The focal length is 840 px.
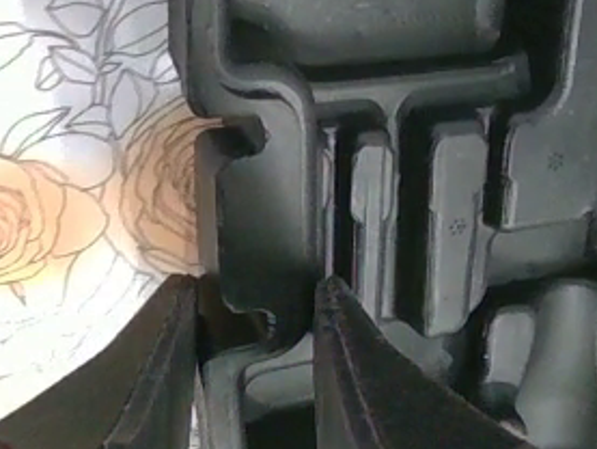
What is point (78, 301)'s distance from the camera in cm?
16.0

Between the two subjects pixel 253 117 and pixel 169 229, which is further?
pixel 169 229

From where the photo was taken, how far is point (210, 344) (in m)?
0.144

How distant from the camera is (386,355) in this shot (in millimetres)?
107

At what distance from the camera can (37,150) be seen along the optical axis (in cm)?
14.5

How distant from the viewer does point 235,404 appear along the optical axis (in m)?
0.148

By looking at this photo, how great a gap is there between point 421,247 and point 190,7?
0.061 metres

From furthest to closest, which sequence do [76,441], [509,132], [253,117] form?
[509,132]
[253,117]
[76,441]

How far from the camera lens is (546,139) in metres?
0.152

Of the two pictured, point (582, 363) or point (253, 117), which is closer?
point (253, 117)

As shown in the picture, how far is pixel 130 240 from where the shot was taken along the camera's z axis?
0.520 feet

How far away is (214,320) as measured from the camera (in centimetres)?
14.4

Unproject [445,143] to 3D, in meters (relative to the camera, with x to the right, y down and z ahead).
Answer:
(0.025, -0.014, 0.142)

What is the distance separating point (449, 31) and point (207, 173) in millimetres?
48

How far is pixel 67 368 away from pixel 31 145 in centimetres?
4.6

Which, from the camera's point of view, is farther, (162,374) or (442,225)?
(442,225)

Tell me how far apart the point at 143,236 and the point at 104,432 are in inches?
3.13

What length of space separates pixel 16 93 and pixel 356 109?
0.058 meters

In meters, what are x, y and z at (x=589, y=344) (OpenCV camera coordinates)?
(0.062, 0.025, 0.182)

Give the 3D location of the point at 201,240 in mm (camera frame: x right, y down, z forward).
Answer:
(-16, 3, 139)

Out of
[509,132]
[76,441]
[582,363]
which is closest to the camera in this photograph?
[76,441]

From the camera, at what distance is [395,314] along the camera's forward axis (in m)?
0.159
